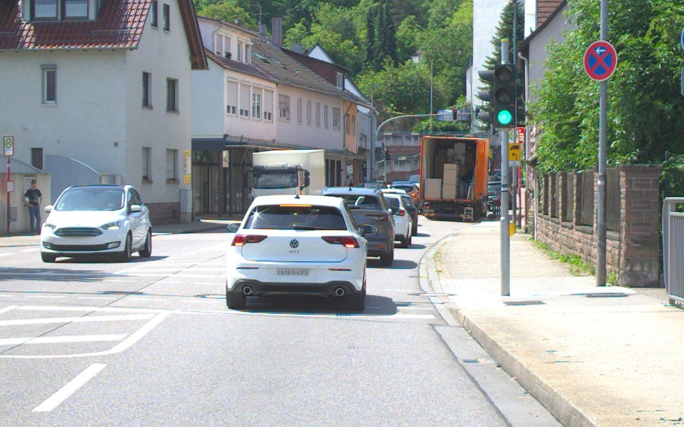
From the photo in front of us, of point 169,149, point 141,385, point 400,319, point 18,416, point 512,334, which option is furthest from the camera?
point 169,149

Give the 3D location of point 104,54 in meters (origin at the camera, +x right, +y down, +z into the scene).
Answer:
(-8.97, -5.98, 62.26)

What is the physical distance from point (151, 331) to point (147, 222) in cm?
1700

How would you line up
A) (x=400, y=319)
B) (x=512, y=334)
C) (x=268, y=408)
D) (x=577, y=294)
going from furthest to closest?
1. (x=577, y=294)
2. (x=400, y=319)
3. (x=512, y=334)
4. (x=268, y=408)

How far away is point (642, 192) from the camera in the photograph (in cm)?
2392

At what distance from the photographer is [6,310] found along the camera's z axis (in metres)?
19.3

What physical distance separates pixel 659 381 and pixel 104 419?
4.16 meters

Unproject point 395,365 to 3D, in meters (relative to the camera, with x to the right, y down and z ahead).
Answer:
(0.48, 1.36, 14.78)

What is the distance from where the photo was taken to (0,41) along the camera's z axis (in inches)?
2467

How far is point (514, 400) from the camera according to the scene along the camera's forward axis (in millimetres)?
12328

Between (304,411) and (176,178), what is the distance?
182 feet

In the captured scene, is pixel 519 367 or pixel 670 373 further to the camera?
pixel 519 367

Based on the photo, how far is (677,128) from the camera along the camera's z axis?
25.6m

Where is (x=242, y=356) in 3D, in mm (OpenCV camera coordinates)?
(-908, 1300, 15009)

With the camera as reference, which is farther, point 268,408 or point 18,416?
point 268,408

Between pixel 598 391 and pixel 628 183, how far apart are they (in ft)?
49.0

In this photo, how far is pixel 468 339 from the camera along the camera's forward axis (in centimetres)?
1750

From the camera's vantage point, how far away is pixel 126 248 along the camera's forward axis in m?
33.5

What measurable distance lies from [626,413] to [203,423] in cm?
273

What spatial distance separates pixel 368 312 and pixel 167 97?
45743mm

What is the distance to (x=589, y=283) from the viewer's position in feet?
84.0

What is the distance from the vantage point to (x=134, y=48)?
62125 mm

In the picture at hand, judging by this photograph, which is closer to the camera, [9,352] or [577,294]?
[9,352]
